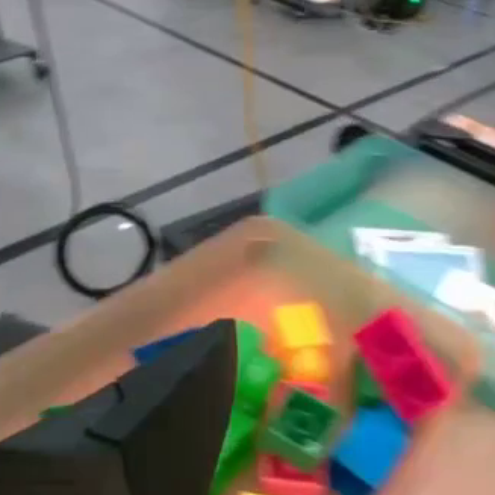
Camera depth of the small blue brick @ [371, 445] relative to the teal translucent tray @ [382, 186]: closer.
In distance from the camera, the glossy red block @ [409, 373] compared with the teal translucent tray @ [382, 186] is closer.
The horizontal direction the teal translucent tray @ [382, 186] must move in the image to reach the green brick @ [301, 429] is left.
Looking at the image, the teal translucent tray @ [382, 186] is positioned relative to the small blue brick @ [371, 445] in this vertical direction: up.
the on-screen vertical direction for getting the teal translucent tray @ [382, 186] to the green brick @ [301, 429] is down
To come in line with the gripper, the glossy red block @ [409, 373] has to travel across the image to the left.
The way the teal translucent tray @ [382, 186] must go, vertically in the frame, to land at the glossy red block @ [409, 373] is down.
